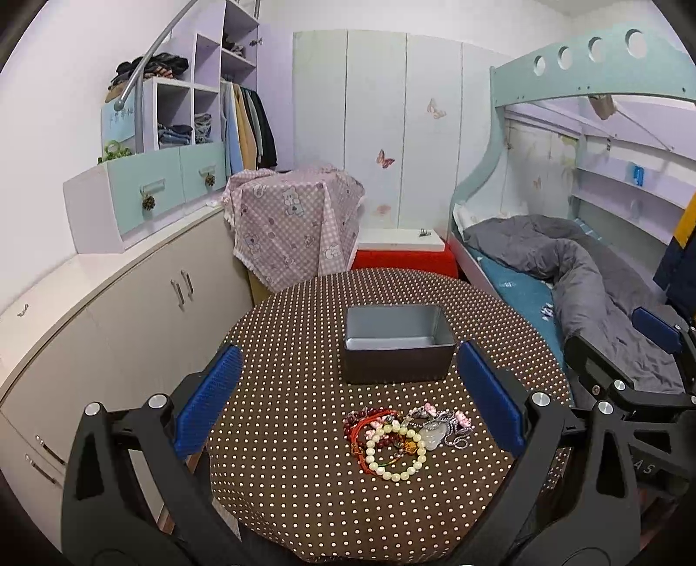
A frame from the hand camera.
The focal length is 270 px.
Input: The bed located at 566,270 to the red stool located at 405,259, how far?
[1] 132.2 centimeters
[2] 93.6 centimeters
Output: 2
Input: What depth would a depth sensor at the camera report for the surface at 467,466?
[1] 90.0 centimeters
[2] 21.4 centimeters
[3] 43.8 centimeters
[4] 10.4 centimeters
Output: 2
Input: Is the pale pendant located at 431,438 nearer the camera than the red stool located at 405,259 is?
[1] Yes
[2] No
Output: 1
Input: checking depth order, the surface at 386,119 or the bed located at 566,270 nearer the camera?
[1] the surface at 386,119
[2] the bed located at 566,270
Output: 2
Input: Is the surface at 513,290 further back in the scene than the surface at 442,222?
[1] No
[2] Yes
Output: 1
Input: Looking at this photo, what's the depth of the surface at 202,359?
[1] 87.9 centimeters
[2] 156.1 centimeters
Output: 1
